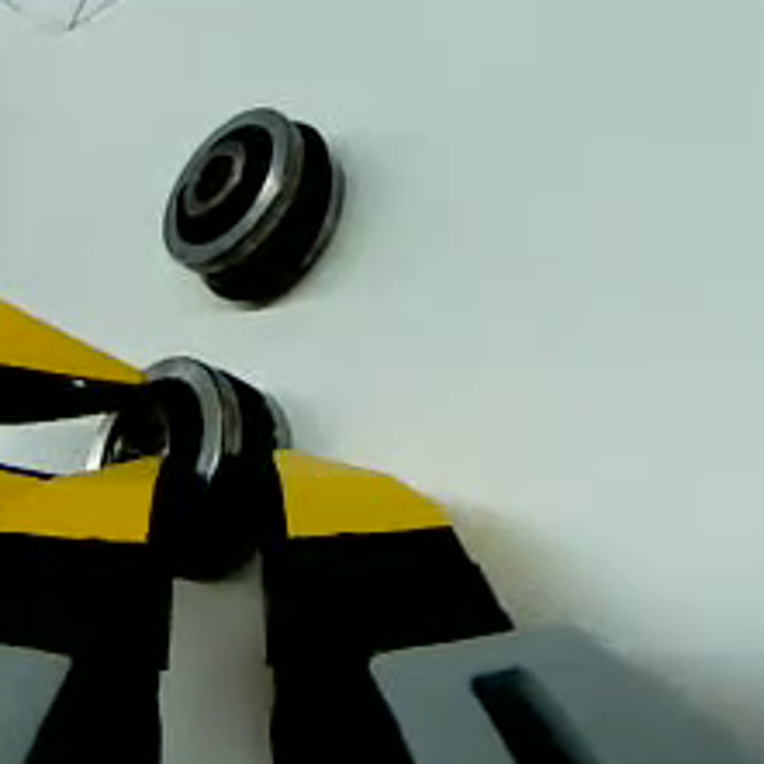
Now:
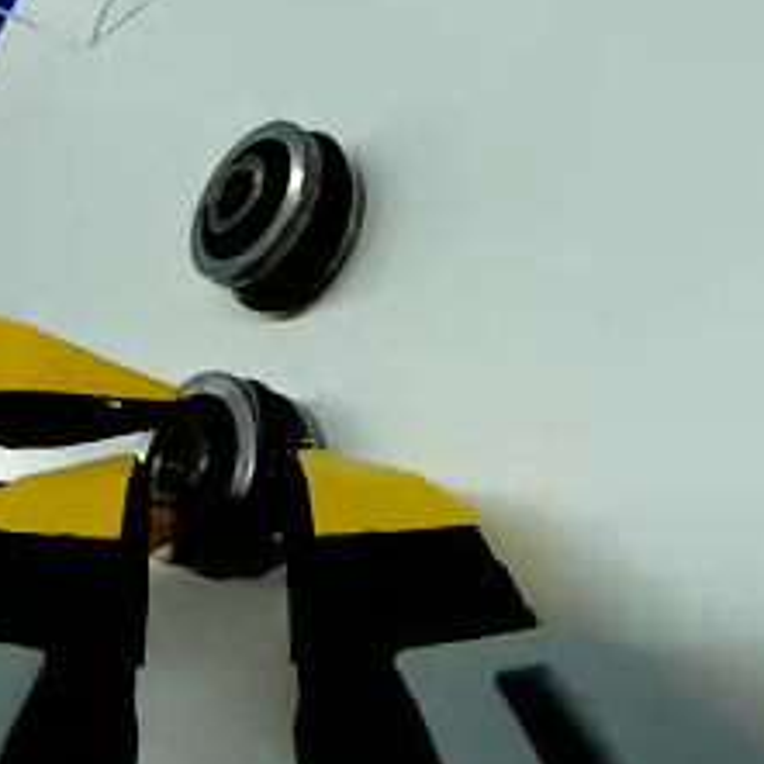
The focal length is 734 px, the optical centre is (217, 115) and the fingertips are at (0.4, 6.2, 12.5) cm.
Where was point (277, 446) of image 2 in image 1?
[249, 441]
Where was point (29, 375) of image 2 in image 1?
out of view
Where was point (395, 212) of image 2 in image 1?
[374, 208]
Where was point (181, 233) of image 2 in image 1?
[154, 215]
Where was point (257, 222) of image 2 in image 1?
[234, 209]
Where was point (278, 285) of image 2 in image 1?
[251, 273]
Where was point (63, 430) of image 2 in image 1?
[24, 406]
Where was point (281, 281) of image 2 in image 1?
[255, 270]
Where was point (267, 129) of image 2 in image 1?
[251, 115]
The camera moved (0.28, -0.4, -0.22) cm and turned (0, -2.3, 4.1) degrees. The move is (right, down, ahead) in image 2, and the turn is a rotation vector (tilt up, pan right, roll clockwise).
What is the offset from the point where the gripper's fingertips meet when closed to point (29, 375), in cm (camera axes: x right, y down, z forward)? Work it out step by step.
Match in image 1: out of view, so can't triangulate
Estimated depth ≈ 14.0 cm
Right of the camera ≈ -3.8 cm
Down from the camera ≈ 5.3 cm
From the fingertips = (right, down, depth) − fingertips = (-3.8, 5.3, 14.0) − (0.4, 6.2, 12.5) = (-4.2, -0.9, 1.5) cm
Is that point where the fingertips would close? maybe
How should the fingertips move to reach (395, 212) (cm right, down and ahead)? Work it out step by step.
Match in image 1: (374, 208)
Lens distortion: small
Without the rotation = (374, 208) rotated by (0, 2.3, -4.1) degrees = (411, 196)
Disparity in x = 411 − 395 = 16 px
Pixels from centre = 411 − 217 = 194 px
Depth = (focal length × move right − pixels from centre × move ahead) / disparity = (734 × 0.28 − 194 × (-0.22)) / 16 = (205.52 − (-42.68)) / 16 = 248.2 / 16 = 15.5 cm
Right of the camera = (x − centre x) × depth / focal length = (395 − 217) × 15.5 / 734 = 3.8 cm
Down from the camera = (y − centre y) × depth / focal length = (212 − 115) × 15.5 / 734 = 2.0 cm
From the fingertips = (right, down, depth) − fingertips = (3.8, 2.0, 15.5) − (0.4, 6.2, 12.5) = (3.4, -4.2, 3.0) cm
Is that point where the fingertips would close? no
